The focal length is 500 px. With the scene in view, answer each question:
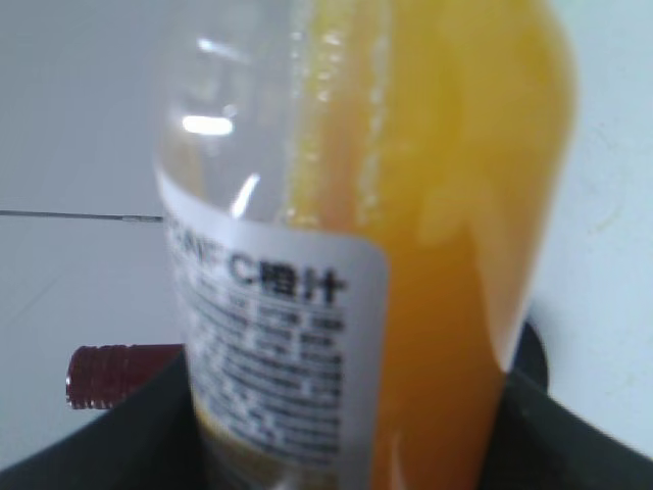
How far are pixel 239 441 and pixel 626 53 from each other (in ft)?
0.73

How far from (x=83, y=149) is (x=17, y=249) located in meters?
0.09

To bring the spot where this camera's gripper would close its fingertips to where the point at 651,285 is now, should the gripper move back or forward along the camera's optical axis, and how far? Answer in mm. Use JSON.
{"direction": "forward", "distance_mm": 73}

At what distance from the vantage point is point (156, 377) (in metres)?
0.09

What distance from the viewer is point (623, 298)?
20.7 cm

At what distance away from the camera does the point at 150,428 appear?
0.250 ft

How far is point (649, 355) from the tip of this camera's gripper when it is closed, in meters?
0.14

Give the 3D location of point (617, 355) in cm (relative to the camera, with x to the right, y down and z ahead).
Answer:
(12.0, 5.2, 20.8)

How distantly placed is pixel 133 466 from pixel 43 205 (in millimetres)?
356

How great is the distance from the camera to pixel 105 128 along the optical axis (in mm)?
360

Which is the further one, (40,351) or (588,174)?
(40,351)

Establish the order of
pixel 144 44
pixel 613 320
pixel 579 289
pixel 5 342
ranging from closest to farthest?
pixel 613 320, pixel 579 289, pixel 144 44, pixel 5 342

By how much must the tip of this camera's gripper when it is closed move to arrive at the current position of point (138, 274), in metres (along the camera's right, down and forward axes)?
(-0.144, 0.003, 0.260)

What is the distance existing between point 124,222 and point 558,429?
0.35m

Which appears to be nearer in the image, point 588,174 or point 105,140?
point 588,174

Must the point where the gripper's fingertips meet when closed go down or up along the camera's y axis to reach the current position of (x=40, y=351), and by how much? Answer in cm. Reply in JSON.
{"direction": "down", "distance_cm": 6.3}

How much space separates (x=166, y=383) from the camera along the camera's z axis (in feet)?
0.30

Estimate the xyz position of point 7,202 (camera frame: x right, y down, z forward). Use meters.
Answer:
(-0.232, -0.019, 0.368)

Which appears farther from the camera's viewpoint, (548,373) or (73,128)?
(73,128)

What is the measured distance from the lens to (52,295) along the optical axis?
380 mm

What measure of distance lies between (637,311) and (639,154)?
2.46 inches

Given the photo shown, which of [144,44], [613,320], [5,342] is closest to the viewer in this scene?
[613,320]

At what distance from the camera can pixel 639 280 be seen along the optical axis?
0.20m

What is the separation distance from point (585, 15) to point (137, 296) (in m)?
0.34

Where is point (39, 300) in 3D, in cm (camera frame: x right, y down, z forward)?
(-21.6, 5.4, 38.1)

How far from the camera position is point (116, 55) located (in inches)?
13.90

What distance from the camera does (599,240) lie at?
0.22m
